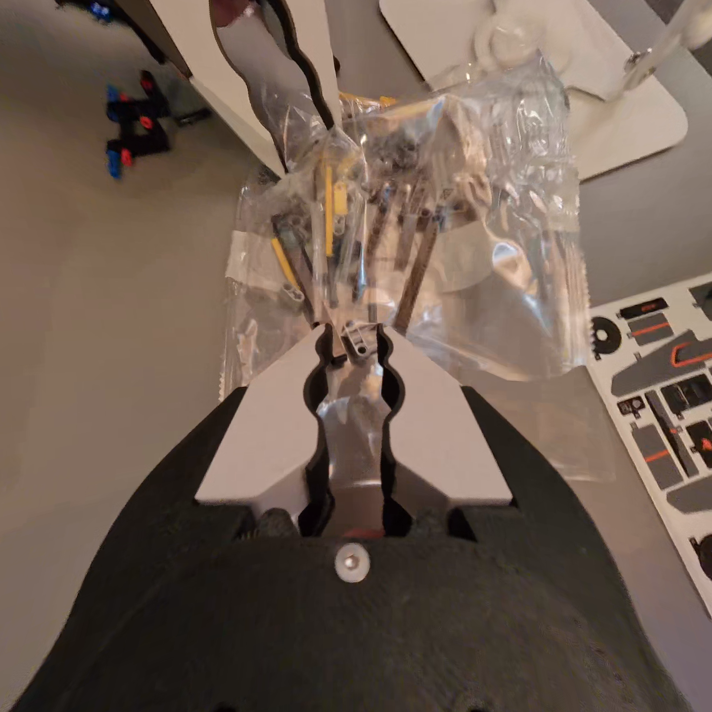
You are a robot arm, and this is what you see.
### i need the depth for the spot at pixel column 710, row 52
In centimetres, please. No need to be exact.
Roughly 25 cm

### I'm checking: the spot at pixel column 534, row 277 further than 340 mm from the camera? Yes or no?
No

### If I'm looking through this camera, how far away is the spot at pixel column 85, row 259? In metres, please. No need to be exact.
Roughly 0.18 m

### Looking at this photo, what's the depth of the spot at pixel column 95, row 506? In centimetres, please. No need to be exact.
Roughly 15 cm

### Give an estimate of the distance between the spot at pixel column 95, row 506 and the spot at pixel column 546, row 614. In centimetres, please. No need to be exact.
Roughly 19 cm

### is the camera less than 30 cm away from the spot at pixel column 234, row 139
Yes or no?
Yes

